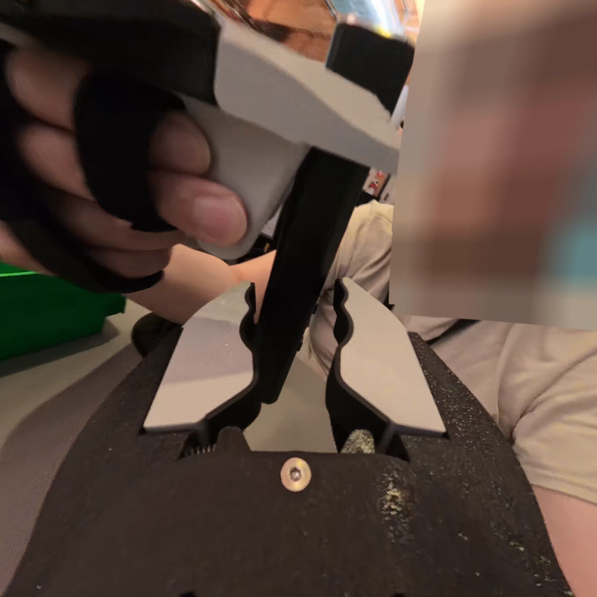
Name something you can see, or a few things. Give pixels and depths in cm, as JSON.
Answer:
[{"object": "green bin", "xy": [48, 310], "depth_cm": 24.1}]

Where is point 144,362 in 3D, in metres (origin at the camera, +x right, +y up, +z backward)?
(-0.048, -0.020, -0.077)

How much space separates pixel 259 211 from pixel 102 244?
0.217ft

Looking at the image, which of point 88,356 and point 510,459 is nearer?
point 510,459

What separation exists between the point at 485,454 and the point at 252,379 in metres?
0.059

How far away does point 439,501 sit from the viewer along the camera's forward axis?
0.046 m

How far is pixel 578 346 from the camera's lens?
0.885ft

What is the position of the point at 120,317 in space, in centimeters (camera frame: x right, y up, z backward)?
(-24.3, -2.7, -34.2)

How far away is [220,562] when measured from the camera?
0.039m

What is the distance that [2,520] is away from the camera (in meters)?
0.163

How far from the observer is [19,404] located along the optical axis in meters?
0.219

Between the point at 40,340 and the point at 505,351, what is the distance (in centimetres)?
52.6

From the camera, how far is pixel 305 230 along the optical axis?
0.096 meters

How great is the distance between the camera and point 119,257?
0.341 feet

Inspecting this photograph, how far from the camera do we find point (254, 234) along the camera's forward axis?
8.1cm

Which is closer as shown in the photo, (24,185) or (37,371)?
(24,185)

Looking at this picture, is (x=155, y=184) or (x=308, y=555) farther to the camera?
(x=155, y=184)

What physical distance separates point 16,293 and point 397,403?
0.303m
